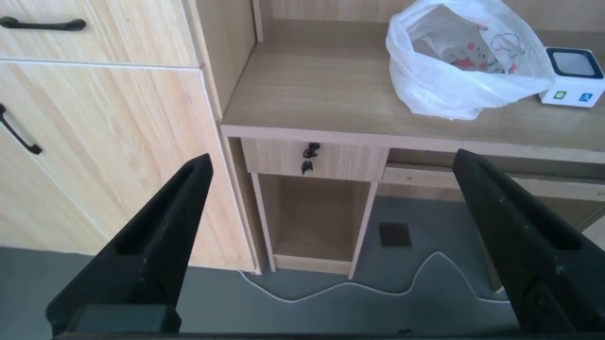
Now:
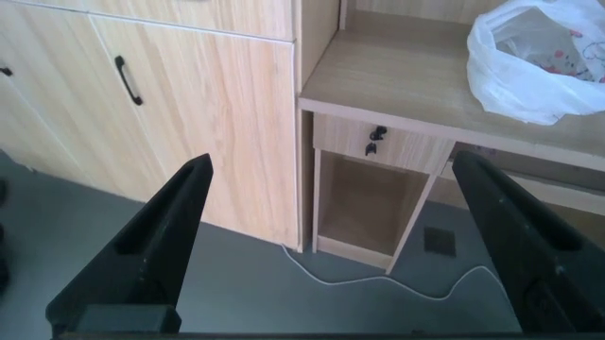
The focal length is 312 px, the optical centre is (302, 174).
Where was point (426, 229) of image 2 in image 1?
[381, 225]
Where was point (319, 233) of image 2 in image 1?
[275, 252]
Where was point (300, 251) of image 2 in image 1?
[258, 273]
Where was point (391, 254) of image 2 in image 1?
[350, 259]
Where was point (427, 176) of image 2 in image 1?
[369, 183]
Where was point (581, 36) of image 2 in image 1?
[487, 29]
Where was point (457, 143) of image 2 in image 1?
[391, 149]
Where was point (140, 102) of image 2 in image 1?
[38, 150]
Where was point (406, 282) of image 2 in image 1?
[370, 284]
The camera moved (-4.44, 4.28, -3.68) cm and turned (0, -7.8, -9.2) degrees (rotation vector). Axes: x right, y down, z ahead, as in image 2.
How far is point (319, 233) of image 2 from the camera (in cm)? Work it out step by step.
Match in image 1: (275, 252)
Lens distortion: small
With the camera's turn undone = (275, 252) rotated by (0, 7.8, 9.2) degrees = (305, 250)
Shift in y = 250 - 233 = 17 px
Pixels from centre = 250 - 174 = 76 px
Depth = (focal length × move down - pixels from centre × move ahead) / shift = (312 × 4.28 - 76 × (-3.68)) / 17 = (1335.36 - (-279.68)) / 17 = 1615.04 / 17 = 95.0 cm
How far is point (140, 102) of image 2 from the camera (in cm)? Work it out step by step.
Match in image 1: (38, 150)
Lens distortion: small
With the camera's turn undone = (38, 150) rotated by (0, 7.8, 9.2) degrees = (110, 118)
Shift in x = 110 - 140 = -30 px
Pixels from centre = 110 - 302 = -192 px
Depth = (focal length × move right - pixels from centre × move ahead) / shift = (312 × (-4.44) - (-192) × (-3.68)) / (-30) = (-1385.28 - 706.56) / (-30) = -2091.84 / (-30) = 69.7 cm
